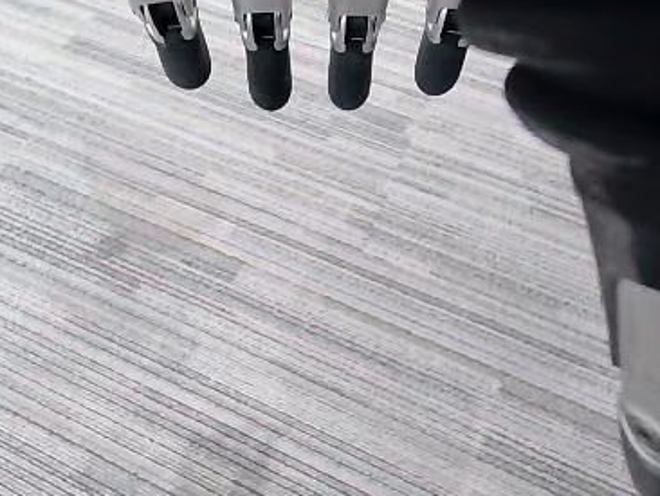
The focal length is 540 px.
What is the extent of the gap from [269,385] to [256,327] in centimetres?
6.8

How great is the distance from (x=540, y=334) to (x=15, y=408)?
1.901 feet

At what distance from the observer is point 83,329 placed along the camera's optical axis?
24.38 inches

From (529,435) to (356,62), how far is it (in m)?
0.53

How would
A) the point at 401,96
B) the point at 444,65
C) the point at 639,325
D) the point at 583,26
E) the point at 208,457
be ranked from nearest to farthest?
the point at 583,26 < the point at 639,325 < the point at 444,65 < the point at 208,457 < the point at 401,96

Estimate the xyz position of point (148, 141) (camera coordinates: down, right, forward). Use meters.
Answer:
(-0.147, -0.251, 0.752)

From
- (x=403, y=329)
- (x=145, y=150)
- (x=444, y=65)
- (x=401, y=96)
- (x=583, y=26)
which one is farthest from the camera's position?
(x=401, y=96)

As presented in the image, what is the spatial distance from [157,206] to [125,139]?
0.12 metres

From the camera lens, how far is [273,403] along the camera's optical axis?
590 mm

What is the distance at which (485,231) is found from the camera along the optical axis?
28.00 inches

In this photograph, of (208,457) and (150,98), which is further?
(150,98)

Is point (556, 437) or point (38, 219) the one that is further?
point (38, 219)

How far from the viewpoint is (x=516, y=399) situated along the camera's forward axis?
60.4 cm

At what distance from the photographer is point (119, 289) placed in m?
0.65

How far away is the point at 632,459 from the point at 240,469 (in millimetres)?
516

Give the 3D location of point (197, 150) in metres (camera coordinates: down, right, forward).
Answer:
(-0.135, -0.183, 0.750)

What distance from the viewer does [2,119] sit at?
2.477 ft

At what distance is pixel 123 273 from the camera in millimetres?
654

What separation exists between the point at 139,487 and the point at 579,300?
0.54 meters

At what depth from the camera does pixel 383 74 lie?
84.1 centimetres

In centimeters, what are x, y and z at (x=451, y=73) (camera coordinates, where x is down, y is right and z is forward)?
(-5.6, 3.9, 17.4)

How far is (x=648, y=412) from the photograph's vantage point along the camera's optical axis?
88 mm

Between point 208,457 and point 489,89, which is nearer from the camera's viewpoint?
point 208,457
